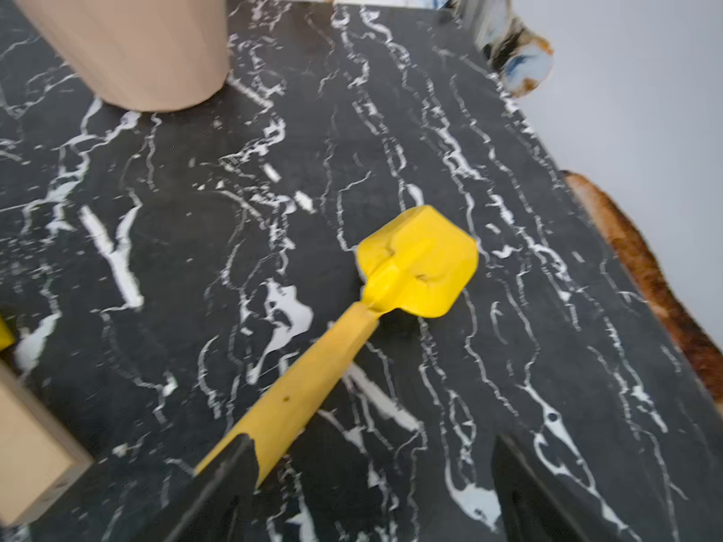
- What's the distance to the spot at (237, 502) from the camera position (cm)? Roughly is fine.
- 8cm.
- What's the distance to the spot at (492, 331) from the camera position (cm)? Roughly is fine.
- 19cm.
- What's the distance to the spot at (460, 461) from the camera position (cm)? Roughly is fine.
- 16cm.
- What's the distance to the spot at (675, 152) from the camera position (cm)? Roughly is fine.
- 24cm.
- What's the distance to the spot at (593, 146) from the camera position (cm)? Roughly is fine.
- 30cm.
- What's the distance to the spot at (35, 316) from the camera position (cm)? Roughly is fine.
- 17cm.
